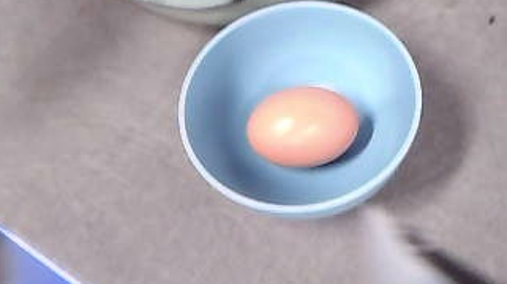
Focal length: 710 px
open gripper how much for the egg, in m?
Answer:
About 0.057 metres.
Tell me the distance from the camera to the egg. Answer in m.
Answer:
0.365 metres, roughly.
